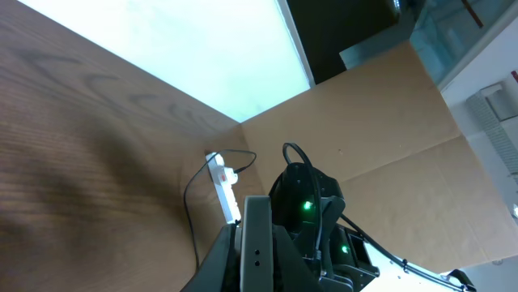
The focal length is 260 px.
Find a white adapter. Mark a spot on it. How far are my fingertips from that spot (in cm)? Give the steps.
Where the fingertips would meet: pixel (258, 239), depth ≈ 9.5 cm
White adapter: pixel (223, 175), depth ≈ 74.4 cm
Forward = object depth - fingertip depth = 74.4 - 9.5 = 64.9 cm
Right of the fingertips ≈ -10.4 cm
Down from the fingertips ≈ 4.8 cm
Distance = √(forward² + right² + down²) = √(64.9² + (-10.4)² + 4.8²) = 65.9 cm
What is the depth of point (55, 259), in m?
0.307
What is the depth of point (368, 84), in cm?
106.1
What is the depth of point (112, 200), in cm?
41.4
